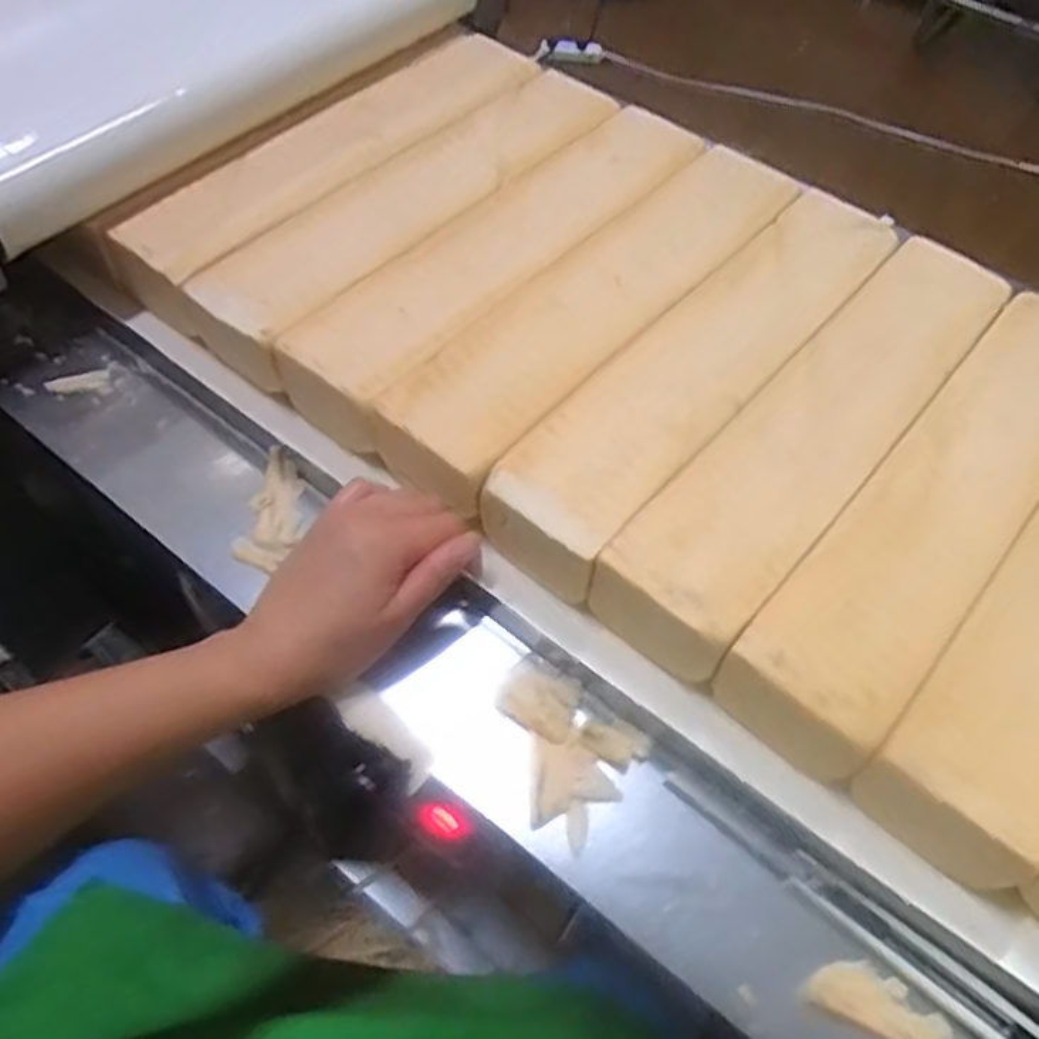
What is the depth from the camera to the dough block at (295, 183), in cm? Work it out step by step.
Edge pixels: (136, 298), (482, 35)
Real size parallel to the image plane ≈ 31.6 cm
Size in pixels = √((482 − 136)² + (298 − 35)²) = 435 px
Focal length ≈ 870 px
Distance = focal length × real size / size in pixels = 870 × 31.6 / 435 = 63.2 cm
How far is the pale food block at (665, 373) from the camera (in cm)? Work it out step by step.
Edge pixels: (835, 198), (513, 565)
Real size parallel to the image plane ≈ 29.8 cm
Size in pixels = √((835 − 513)² + (565 − 198)²) = 488 px
Distance = focal length × real size / size in pixels = 870 × 29.8 / 488 = 53.1 cm
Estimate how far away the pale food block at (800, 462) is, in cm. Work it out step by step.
Edge pixels: (946, 250), (633, 648)
Real size parallel to the image plane ≈ 29.7 cm
Size in pixels = √((946 − 633)² + (648 − 250)²) = 506 px
Distance = focal length × real size / size in pixels = 870 × 29.7 / 506 = 51.1 cm
